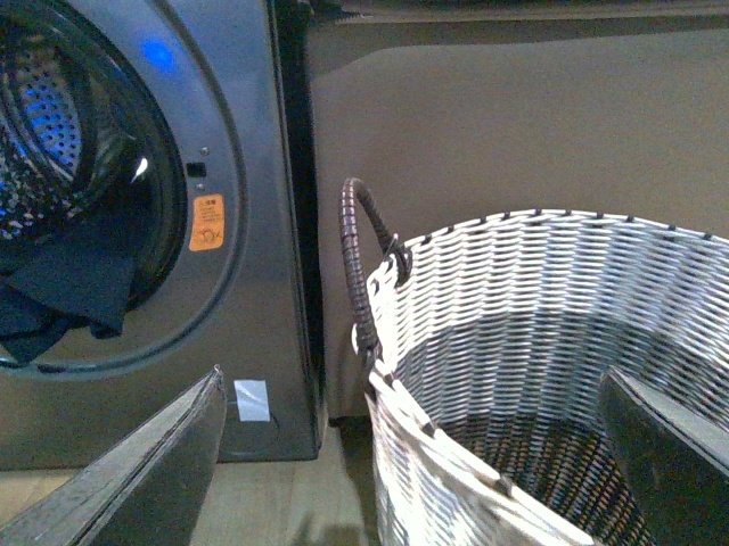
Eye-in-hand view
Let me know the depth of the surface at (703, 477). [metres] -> ~0.071m
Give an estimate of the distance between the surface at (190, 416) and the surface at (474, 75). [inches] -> ~15.9in
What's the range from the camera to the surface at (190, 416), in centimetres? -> ~8.1cm
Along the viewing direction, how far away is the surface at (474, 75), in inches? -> ~15.9in
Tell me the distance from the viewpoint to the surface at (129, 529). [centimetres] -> ~6.5cm
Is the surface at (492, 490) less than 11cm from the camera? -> No
